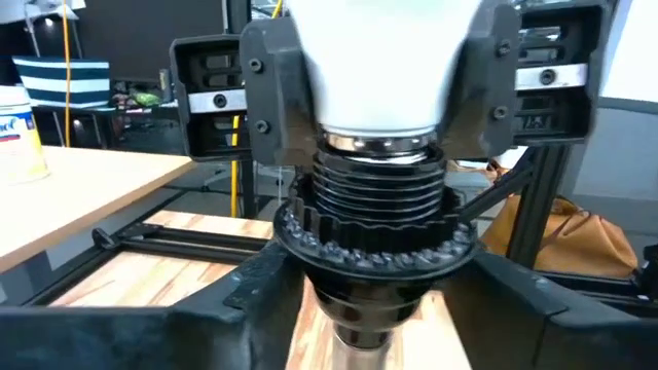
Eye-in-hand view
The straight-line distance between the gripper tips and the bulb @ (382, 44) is 6.5 cm.
